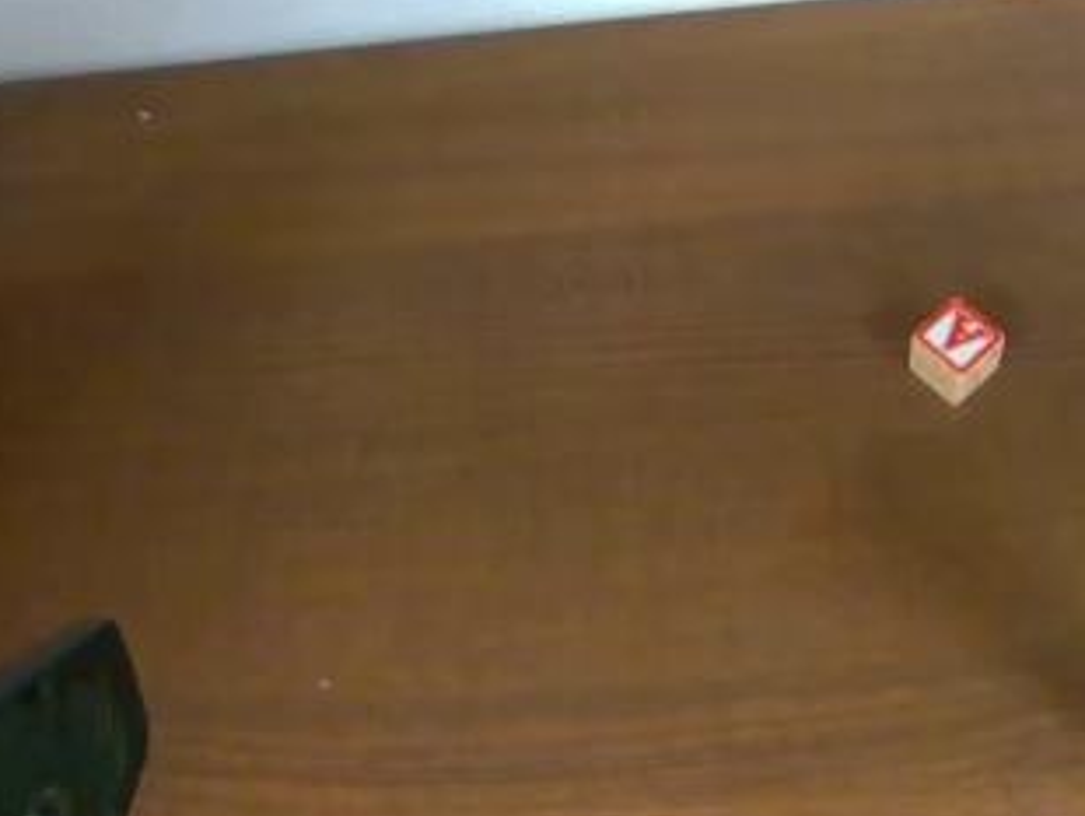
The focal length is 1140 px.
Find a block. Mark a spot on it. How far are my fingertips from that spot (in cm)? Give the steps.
Where the fingertips would meet: at (696, 675), depth ≈ 9.5 cm
Block: at (957, 344), depth ≈ 50.5 cm
Forward = object depth - fingertip depth = 50.5 - 9.5 = 41.0 cm
Right of the fingertips ≈ 11.2 cm
Down from the fingertips ≈ -0.2 cm
Straight-line distance = √(forward² + right² + down²) = √(41.0² + 11.2² + (-0.2)²) = 42.5 cm
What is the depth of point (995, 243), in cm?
56.8
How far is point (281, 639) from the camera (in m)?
0.493
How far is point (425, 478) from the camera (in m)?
0.528
